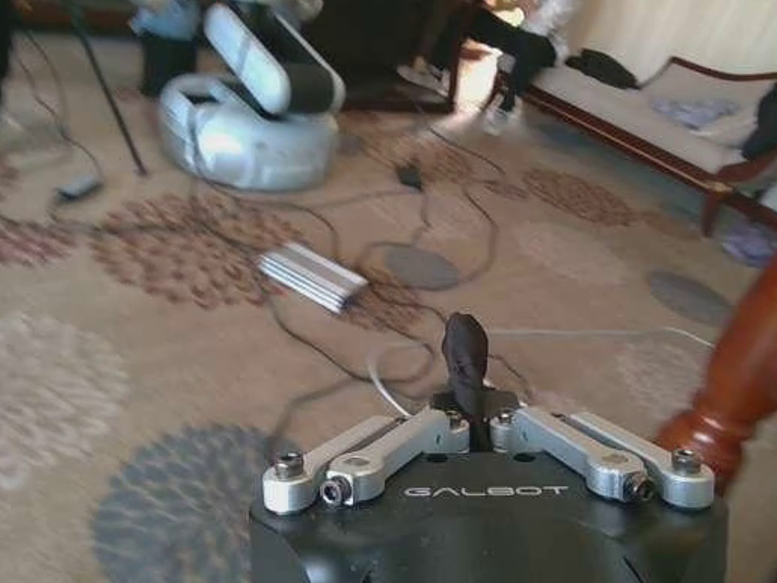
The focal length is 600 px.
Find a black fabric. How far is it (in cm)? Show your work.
Location: (595, 64)
Endpoints: (576, 54), (638, 85)
Size in pixels = √((638 − 576)² + (85 − 54)²) = 69 px
Actual size ≈ 44.6 cm
Depth = focal length × actual size ÷ size in pixels = 600 × 44.6 ÷ 69 = 387.8 cm
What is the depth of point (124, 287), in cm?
137.6
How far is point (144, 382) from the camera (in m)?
1.159
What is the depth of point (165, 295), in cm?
139.7
